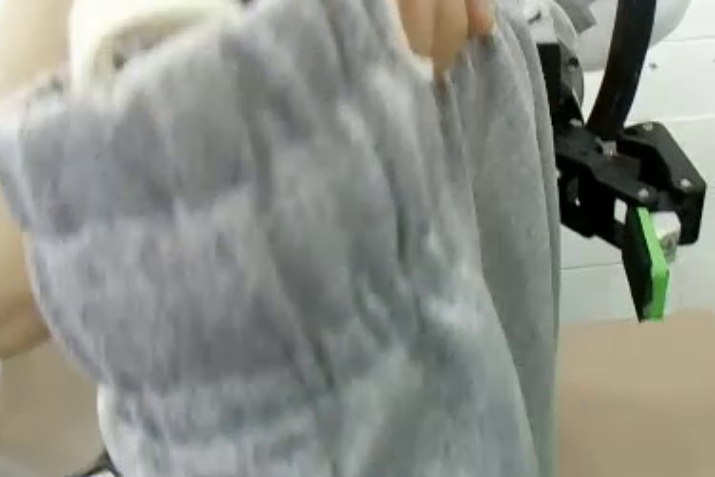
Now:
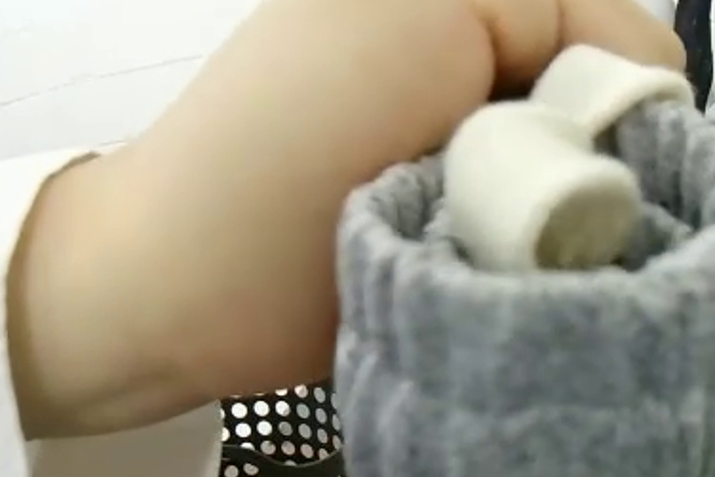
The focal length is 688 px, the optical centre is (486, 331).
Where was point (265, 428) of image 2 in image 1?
hidden
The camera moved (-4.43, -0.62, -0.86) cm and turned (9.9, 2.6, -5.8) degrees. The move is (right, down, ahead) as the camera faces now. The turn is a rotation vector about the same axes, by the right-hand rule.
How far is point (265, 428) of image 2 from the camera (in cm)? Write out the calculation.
Same point in image 1: hidden, so can't triangulate
Depth by eye ≈ 64.1 cm
